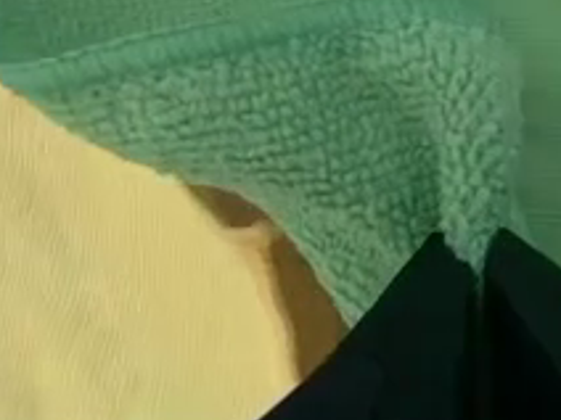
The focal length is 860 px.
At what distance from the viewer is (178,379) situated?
0.715 ft

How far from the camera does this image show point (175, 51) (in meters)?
0.123

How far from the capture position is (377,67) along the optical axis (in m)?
0.115

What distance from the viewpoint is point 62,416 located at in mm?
234

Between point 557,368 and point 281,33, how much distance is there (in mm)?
66

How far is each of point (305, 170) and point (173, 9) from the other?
0.052 meters

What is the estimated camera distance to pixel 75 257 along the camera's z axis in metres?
0.229

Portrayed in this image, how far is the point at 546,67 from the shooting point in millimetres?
170

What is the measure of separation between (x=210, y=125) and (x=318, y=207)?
1.9 centimetres

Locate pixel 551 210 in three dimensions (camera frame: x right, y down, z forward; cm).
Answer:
(5.5, 0.0, 17.0)

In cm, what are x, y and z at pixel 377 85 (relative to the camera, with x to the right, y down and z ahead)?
(1.3, -1.7, 11.5)

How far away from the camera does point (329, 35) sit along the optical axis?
11.6cm

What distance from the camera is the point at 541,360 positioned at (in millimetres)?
72

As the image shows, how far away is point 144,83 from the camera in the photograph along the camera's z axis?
125mm

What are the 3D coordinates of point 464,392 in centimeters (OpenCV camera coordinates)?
(1.6, 1.6, 7.4)
